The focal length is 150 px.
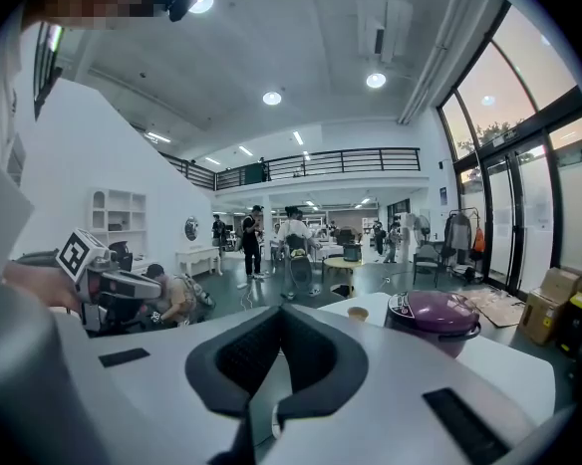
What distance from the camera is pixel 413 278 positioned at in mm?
2829

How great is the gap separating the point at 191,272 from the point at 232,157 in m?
6.439

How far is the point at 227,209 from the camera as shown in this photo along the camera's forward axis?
663.7 centimetres

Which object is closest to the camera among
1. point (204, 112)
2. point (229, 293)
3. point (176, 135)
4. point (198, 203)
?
point (229, 293)

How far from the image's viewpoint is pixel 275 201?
596.2 centimetres

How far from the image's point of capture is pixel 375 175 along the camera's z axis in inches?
158.82

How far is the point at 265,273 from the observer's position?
3.902 metres

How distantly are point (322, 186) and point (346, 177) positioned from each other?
2.573ft

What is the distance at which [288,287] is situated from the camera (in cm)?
240.6

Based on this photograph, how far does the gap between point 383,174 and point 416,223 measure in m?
1.760

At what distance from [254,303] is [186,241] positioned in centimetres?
220.2

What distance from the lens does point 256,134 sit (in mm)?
5225

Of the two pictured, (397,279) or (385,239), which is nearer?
(397,279)

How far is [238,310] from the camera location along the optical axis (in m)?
2.058

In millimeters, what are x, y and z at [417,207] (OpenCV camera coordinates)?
(4239, -820, 4242)

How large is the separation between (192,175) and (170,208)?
2871mm

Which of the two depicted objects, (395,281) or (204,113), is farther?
(204,113)

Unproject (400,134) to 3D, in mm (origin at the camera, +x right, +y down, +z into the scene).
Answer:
(3630, -3182, 3862)

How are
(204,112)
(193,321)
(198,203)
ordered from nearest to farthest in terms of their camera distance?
(193,321) < (198,203) < (204,112)

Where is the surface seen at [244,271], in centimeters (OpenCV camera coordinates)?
(-129.4, 109.7, 404.1)

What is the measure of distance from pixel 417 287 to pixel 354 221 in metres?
5.380

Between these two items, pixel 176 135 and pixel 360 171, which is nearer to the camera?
pixel 360 171

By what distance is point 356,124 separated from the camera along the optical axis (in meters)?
4.330
